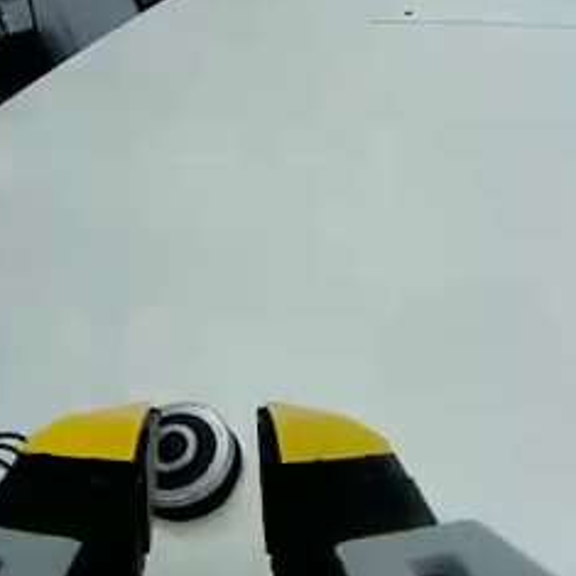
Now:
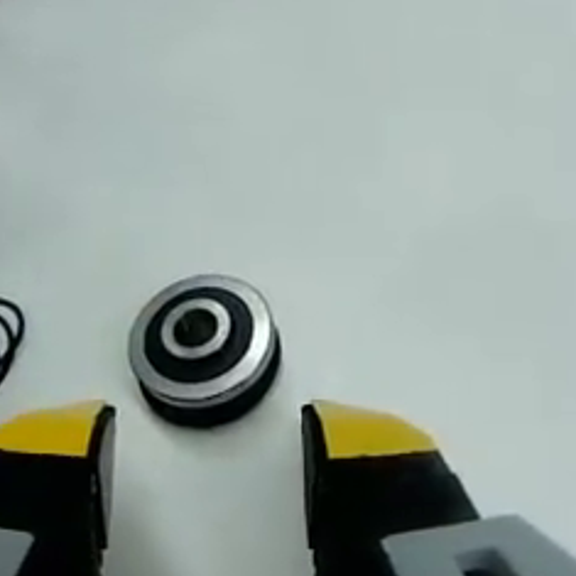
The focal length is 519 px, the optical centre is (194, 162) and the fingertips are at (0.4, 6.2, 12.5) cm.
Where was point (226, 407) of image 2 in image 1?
[200, 504]
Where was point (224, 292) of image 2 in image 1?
[192, 417]
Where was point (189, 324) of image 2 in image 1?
[166, 444]
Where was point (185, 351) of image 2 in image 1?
[164, 465]
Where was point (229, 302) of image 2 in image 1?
[196, 425]
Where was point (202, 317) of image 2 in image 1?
[176, 438]
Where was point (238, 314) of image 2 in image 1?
[204, 434]
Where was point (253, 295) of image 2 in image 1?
[215, 417]
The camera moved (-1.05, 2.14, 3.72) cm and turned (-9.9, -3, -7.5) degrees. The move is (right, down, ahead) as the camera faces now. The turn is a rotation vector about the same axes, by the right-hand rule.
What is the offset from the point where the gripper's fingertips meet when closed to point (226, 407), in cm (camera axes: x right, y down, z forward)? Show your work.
In image 1: (200, 504)
Lens distortion: too large to triangulate
Depth by eye ≈ 12.6 cm
Right of the camera ≈ 0.9 cm
Down from the camera ≈ 6.5 cm
From the fingertips = (right, down, depth) − fingertips = (0.9, 6.5, 12.6) − (0.4, 6.2, 12.5) = (0.5, 0.3, 0.1) cm
Between the fingers? yes
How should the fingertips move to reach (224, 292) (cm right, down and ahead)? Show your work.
In image 1: (192, 417)
Lens distortion: too large to triangulate
Depth by eye ≈ 14.3 cm
Right of the camera = (x − centre x) × depth / focal length = (224 − 194) × 14.3 / 519 = 0.8 cm
Down from the camera = (y − centre y) × depth / focal length = (292 − 162) × 14.3 / 519 = 3.6 cm
From the fingertips = (right, down, depth) − fingertips = (0.8, 3.6, 14.3) − (0.4, 6.2, 12.5) = (0.4, -2.6, 1.8) cm
Between the fingers? no
